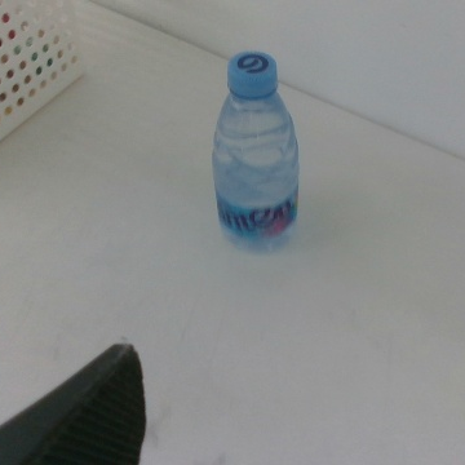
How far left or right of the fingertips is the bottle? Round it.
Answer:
left: 0.03m
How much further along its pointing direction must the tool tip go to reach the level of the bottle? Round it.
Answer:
around 0.29m
